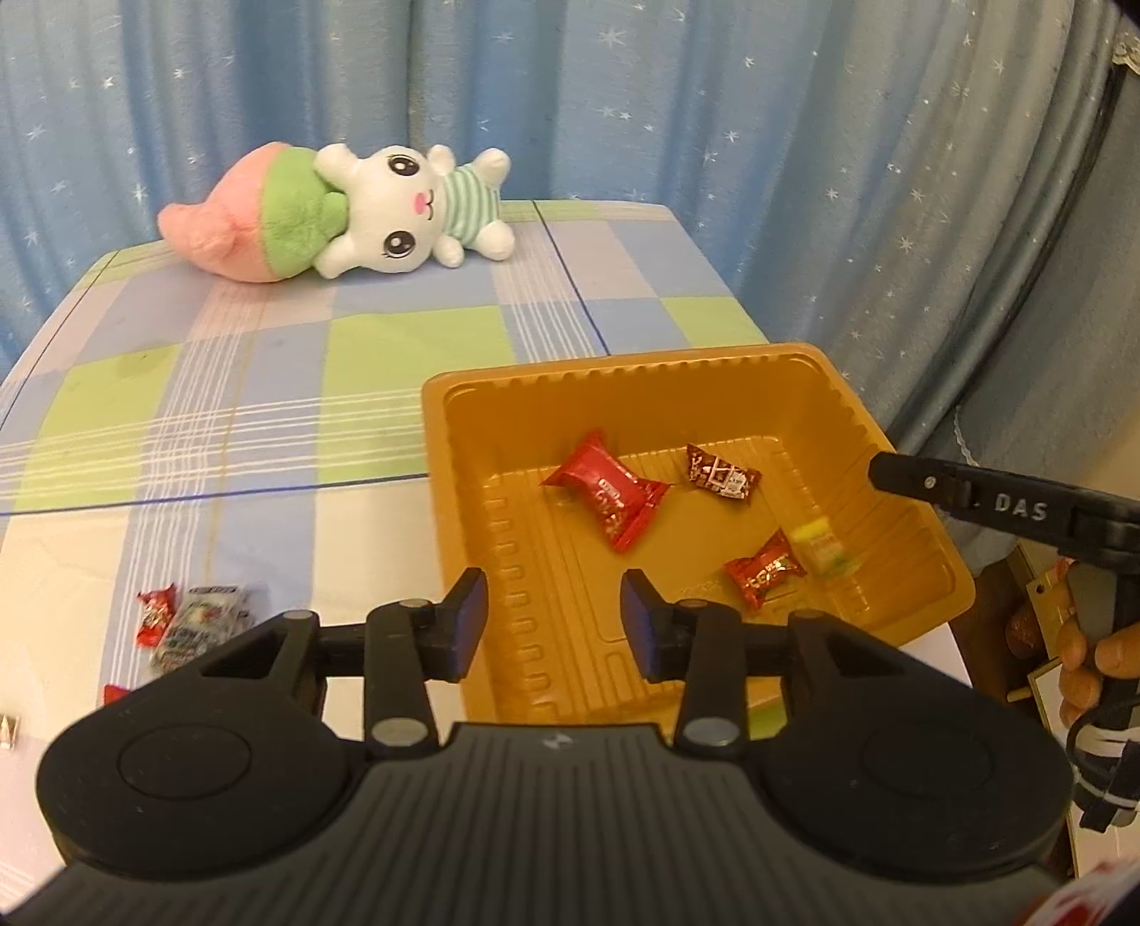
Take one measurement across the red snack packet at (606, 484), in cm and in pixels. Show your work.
Real size ≈ 6.0 cm
Opposite edges: (572, 453), (648, 522)
Size in the image = √((648 - 572)² + (522 - 453)²) = 103 px
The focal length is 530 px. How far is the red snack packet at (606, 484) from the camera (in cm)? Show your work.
Depth = focal length × real size / size in the image = 530 × 6.0 / 103 = 30.9 cm
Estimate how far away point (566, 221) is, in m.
0.58
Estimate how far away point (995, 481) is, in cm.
15.3
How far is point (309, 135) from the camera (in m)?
0.57
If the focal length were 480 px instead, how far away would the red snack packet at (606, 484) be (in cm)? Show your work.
Depth = focal length × real size / size in the image = 480 × 6.0 / 103 = 28.0 cm
